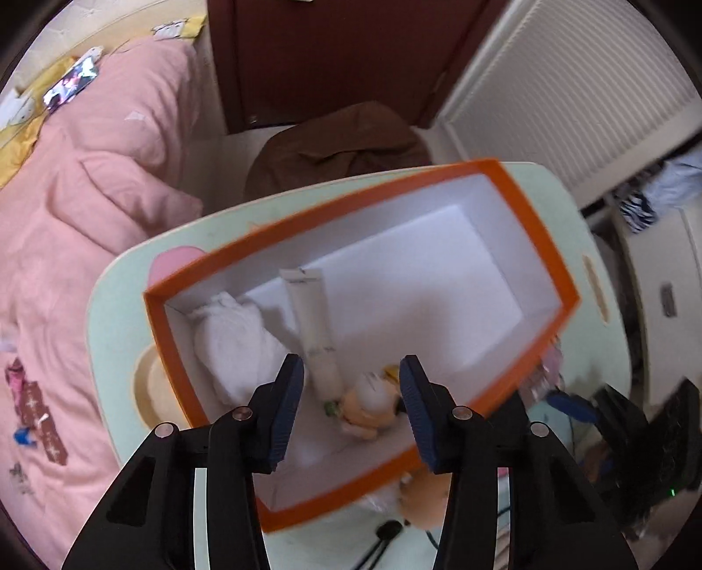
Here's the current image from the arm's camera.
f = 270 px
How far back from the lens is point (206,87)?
53.2 cm

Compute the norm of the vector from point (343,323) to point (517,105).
83.7 cm

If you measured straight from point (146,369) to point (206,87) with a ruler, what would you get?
80.4 cm

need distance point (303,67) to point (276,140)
28.1 cm

